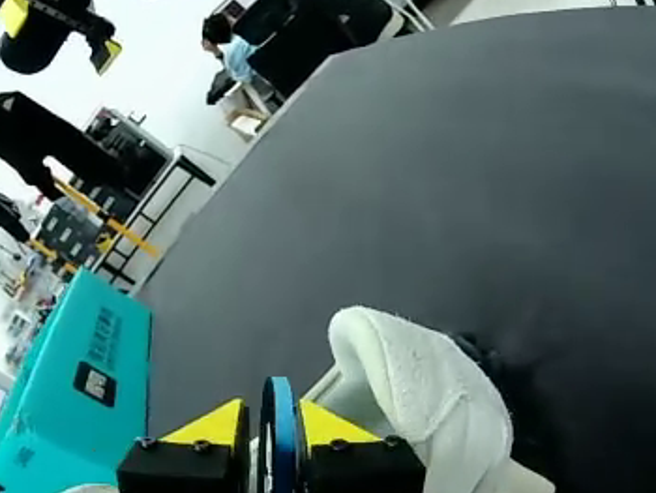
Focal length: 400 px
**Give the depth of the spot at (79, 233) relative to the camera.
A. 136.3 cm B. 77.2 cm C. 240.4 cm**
C. 240.4 cm

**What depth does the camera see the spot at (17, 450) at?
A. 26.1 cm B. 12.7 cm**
A. 26.1 cm

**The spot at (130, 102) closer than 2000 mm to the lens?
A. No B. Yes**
A. No

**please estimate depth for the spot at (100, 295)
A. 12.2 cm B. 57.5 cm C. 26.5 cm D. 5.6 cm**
B. 57.5 cm

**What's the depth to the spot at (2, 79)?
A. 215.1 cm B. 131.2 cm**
A. 215.1 cm

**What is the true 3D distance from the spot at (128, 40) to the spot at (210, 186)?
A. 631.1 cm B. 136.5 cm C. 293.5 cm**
B. 136.5 cm

